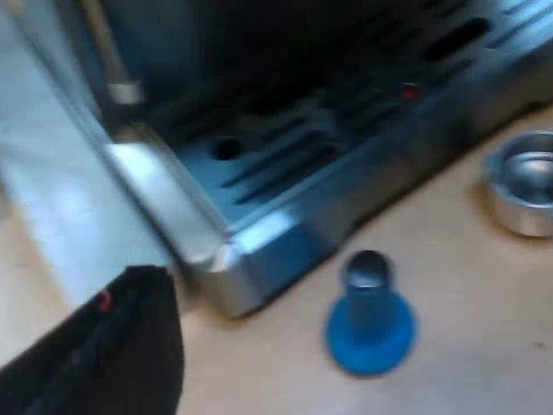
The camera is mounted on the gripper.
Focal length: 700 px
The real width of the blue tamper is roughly 0.05 m.
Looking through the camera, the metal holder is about 0.43 m away.
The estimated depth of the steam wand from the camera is 0.39 m.
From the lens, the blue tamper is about 0.35 m away.
